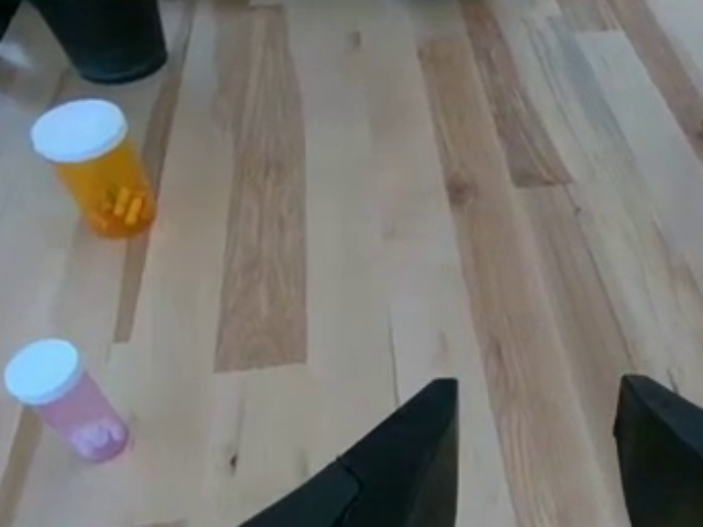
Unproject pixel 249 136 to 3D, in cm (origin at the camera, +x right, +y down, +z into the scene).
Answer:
(-6.6, -8.5, 47.2)

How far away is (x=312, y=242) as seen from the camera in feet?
1.30

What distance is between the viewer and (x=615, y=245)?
371mm

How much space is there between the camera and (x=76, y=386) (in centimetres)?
28.3

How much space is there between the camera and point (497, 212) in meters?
0.40

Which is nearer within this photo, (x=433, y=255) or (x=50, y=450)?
(x=50, y=450)

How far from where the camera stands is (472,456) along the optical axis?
295 millimetres

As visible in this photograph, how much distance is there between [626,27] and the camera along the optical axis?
1.751 feet

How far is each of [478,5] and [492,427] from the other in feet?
1.34

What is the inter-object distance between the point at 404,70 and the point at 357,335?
0.819 feet

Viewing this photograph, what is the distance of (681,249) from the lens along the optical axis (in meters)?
0.36

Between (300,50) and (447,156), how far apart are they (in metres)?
0.17

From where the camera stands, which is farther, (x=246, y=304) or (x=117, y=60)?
(x=117, y=60)

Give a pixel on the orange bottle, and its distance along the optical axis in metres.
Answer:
(95, 167), 0.377 metres

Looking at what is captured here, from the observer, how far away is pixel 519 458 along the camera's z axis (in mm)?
291

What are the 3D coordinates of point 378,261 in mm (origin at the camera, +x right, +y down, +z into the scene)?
(17, -1, 383)

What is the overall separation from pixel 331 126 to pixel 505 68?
0.15 m

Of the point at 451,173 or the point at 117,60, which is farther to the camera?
the point at 117,60
